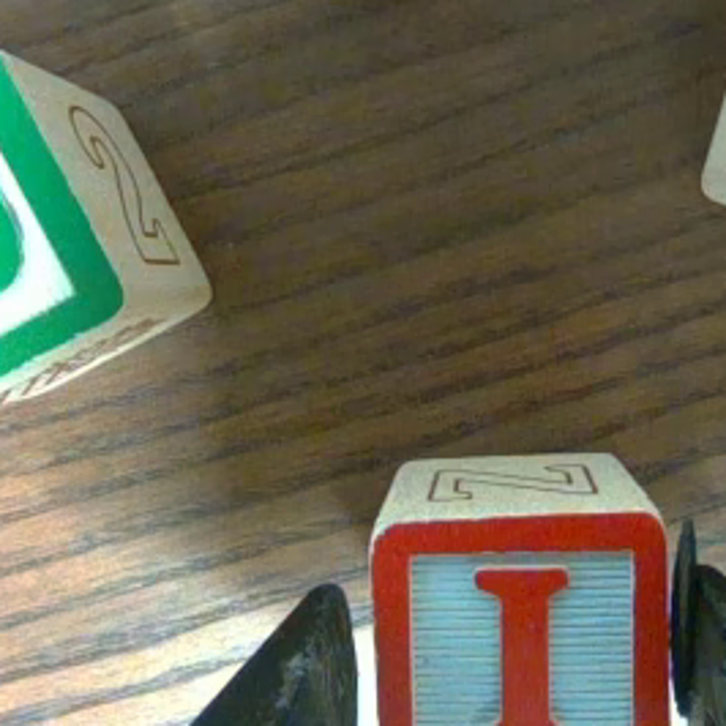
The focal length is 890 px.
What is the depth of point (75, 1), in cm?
11.5
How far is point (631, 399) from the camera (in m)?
0.119
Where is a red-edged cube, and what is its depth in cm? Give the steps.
Position in the image: (519, 541)
Edge pixels: (377, 634), (663, 621)
Apparent size = sqrt((663 - 377)**2 + (634 - 621)**2) = 286 px
Physical size ~ 2.8 cm
Depth = focal length * physical size / apparent size = 890 * 2.8 / 286 = 8.7 cm
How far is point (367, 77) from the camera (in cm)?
11.6
